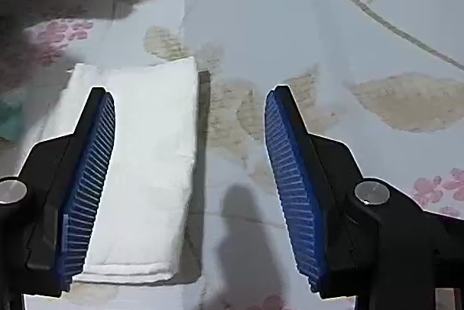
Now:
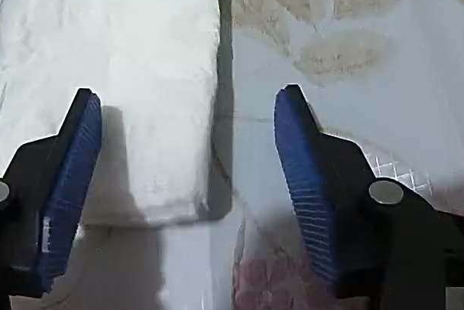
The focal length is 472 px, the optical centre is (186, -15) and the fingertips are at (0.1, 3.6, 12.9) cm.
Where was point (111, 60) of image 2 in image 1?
[120, 174]
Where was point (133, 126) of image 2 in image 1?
[126, 220]
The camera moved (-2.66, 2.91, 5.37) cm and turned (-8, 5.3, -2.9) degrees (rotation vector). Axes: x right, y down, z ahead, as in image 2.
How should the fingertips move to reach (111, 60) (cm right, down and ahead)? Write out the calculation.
Match in image 1: (120, 174)
Lens distortion: too large to triangulate
Depth by eye ≈ 13.6 cm
Right of the camera = (x - centre x) · depth / focal length = (111 - 186) · 13.6 / 472 = -2.2 cm
Down from the camera = (y - centre y) · depth / focal length = (60 - (-15)) · 13.6 / 472 = 2.2 cm
From the fingertips = (right, down, depth) - fingertips = (-2.2, 2.2, 13.6) - (0.1, 3.6, 12.9) = (-2.3, -1.4, 0.7) cm
Between the fingers? maybe
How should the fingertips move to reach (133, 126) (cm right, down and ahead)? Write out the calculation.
Match in image 1: (126, 220)
Lens distortion: too large to triangulate
Depth by eye ≈ 12.0 cm
Right of the camera = (x - centre x) · depth / focal length = (133 - 186) · 12.0 / 472 = -1.3 cm
Down from the camera = (y - centre y) · depth / focal length = (126 - (-15)) · 12.0 / 472 = 3.6 cm
From the fingertips = (right, down, depth) - fingertips = (-1.3, 3.6, 12.0) - (0.1, 3.6, 12.9) = (-1.4, 0.0, -0.9) cm
Between the fingers? yes
